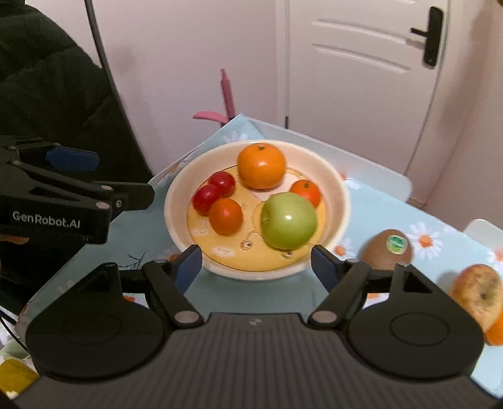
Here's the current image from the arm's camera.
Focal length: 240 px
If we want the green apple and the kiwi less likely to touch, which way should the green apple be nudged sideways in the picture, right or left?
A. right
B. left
B
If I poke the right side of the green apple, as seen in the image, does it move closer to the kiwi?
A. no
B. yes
A
